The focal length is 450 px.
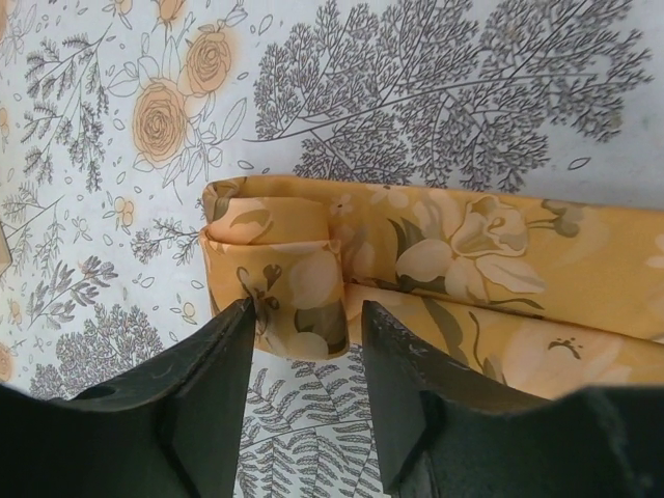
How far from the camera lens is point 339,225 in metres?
0.162

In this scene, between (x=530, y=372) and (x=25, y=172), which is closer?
(x=530, y=372)

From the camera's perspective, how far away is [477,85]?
0.143 meters

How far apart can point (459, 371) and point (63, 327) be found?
26.7 centimetres

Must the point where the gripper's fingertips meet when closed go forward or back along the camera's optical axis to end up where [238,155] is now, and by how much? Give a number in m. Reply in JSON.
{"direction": "forward", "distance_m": 0.043}

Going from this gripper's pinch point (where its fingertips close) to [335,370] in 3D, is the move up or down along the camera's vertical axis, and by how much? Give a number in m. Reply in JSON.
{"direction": "down", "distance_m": 0.028}

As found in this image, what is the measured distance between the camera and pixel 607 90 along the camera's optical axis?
127 mm

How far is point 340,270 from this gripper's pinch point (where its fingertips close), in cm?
1.8

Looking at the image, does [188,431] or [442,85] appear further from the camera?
[442,85]

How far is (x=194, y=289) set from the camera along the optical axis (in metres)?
0.211

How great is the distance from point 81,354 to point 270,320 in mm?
183

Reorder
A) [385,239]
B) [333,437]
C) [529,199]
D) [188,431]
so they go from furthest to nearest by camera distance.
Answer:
[333,437] > [385,239] > [529,199] > [188,431]

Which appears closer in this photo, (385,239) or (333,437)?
(385,239)

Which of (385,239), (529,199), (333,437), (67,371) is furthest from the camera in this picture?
(67,371)

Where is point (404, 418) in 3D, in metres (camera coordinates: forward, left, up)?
(0.077, -0.012, -0.029)

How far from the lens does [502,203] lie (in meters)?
0.134

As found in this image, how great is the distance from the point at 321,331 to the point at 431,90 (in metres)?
0.087

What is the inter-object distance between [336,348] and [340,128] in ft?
0.263

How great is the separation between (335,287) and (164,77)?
0.141 m

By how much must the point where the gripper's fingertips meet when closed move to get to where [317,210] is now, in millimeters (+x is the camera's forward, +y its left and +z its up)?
(-4, -5, 33)

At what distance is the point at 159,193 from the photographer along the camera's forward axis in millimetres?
218

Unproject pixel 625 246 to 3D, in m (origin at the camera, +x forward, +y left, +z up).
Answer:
(0.122, -0.078, 0.001)

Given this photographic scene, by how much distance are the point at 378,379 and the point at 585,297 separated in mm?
65

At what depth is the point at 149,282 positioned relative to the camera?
22.6 centimetres

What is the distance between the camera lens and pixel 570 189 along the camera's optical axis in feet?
0.436

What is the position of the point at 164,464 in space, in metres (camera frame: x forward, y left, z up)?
(0.060, 0.023, -0.030)

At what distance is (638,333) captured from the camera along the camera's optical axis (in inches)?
4.81
